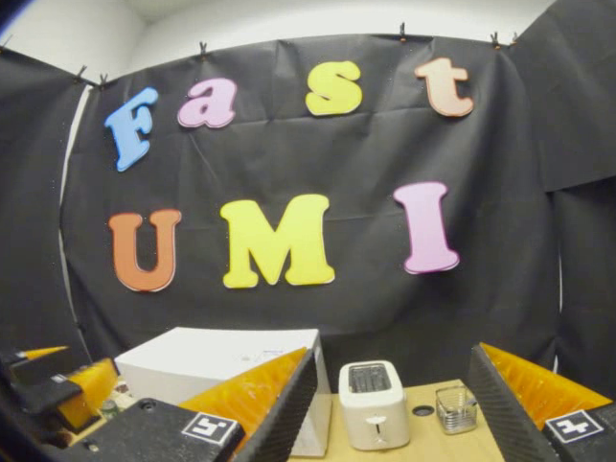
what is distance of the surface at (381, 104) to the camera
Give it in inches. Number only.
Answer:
36.6
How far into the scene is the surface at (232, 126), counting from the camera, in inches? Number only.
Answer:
39.8
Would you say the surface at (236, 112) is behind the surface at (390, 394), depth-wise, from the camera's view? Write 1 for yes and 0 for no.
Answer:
1
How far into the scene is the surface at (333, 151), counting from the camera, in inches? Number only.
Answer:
37.3
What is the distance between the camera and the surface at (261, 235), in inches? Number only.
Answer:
38.5
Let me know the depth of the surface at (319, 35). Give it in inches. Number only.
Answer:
38.9
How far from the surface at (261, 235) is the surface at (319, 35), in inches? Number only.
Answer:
35.1
